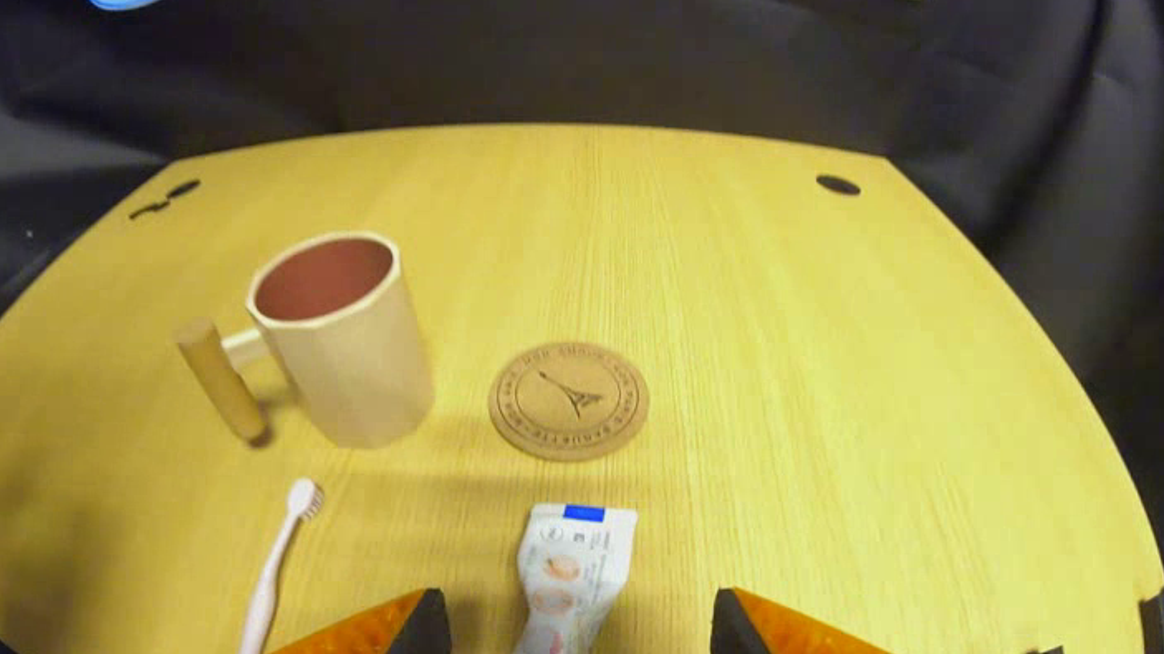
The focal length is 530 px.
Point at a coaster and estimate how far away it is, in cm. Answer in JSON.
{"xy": [568, 401], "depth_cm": 31.1}
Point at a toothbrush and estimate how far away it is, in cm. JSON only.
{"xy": [274, 572], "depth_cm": 21.8}
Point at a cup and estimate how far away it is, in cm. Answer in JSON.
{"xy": [353, 346], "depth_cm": 22.4}
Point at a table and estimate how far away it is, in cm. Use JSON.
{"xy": [808, 423], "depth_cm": 29.7}
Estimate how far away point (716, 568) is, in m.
0.231
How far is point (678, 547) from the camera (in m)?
0.240
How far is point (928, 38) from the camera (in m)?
0.448
